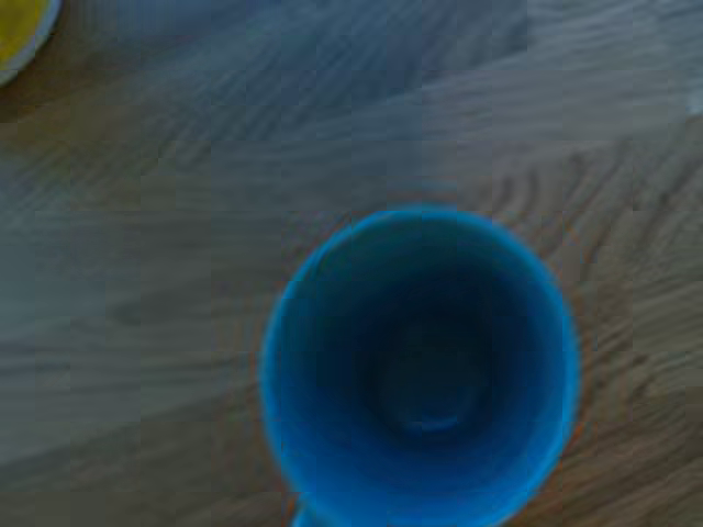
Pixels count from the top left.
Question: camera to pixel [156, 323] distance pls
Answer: Approximately 297 mm

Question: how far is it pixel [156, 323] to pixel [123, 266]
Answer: Approximately 32 mm

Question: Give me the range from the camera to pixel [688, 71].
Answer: Approximately 286 mm

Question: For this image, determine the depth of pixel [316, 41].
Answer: Approximately 312 mm

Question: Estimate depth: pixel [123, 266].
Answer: Approximately 304 mm

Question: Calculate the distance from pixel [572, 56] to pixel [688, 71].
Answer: Approximately 49 mm

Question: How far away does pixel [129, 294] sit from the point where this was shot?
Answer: Approximately 301 mm

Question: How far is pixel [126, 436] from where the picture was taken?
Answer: Approximately 289 mm

